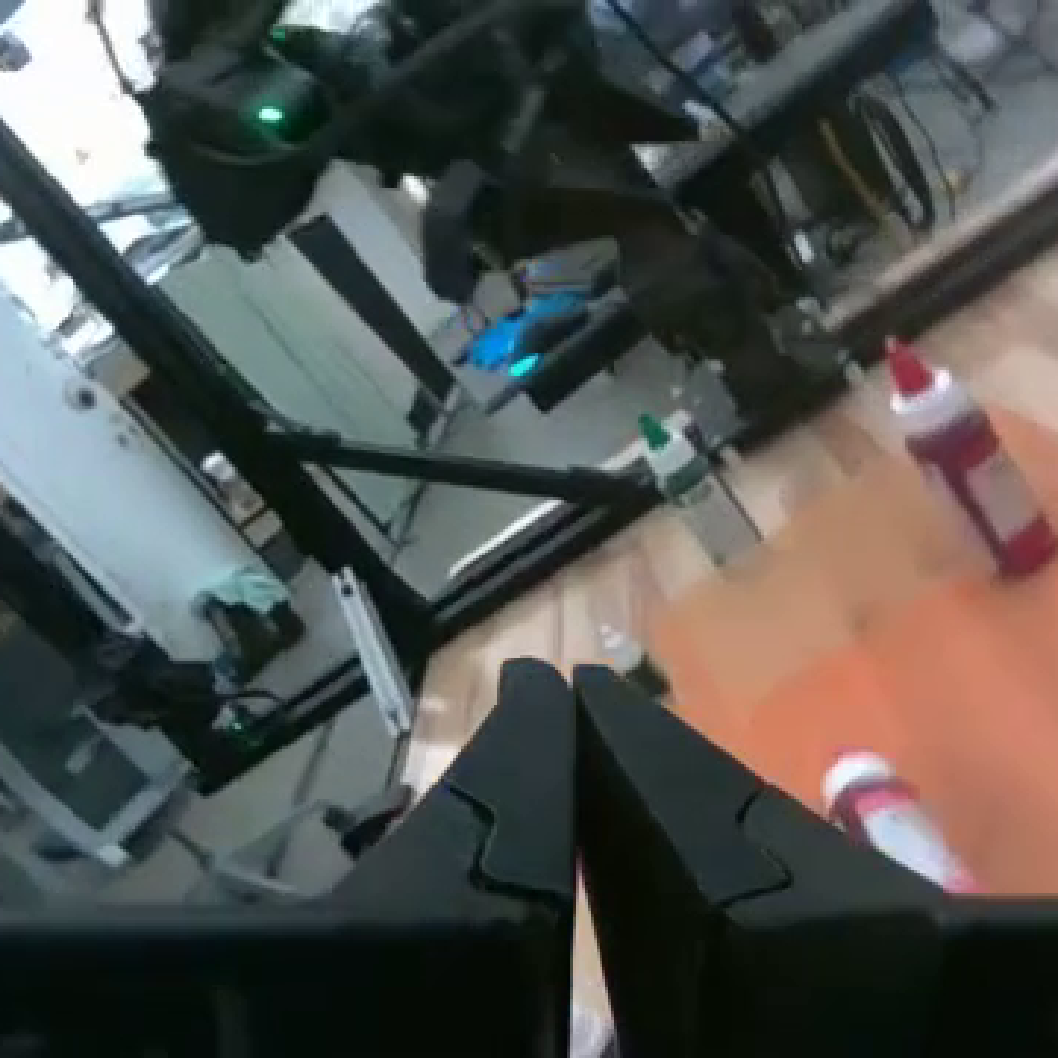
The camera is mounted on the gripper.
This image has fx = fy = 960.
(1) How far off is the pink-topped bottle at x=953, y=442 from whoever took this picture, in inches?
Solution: around 15.3 inches
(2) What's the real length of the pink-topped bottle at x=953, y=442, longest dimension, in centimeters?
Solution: around 12.1 centimeters
